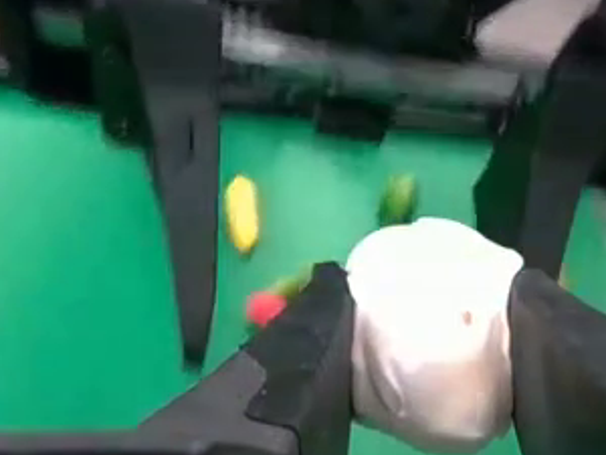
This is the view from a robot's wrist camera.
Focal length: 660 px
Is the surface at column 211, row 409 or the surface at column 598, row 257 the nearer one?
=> Between the surface at column 211, row 409 and the surface at column 598, row 257, the one more in the foreground is the surface at column 211, row 409.
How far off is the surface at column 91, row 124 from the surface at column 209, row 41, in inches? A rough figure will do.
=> The 3D distance between the surface at column 209, row 41 and the surface at column 91, row 124 comes to 17 inches.
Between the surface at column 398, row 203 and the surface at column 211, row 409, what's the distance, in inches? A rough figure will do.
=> Taking depth into account, the surface at column 398, row 203 and the surface at column 211, row 409 are 16 inches apart.
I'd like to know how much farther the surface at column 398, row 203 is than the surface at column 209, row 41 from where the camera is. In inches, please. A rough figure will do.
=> Along the depth axis, the surface at column 398, row 203 lies beyond the surface at column 209, row 41 by 13 inches.
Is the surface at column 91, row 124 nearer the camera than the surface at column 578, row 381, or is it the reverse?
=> Of the surface at column 91, row 124 and the surface at column 578, row 381, the shallower in depth is the surface at column 578, row 381.
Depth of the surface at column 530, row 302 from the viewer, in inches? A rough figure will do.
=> The surface at column 530, row 302 lies at roughly 3 inches from the camera.
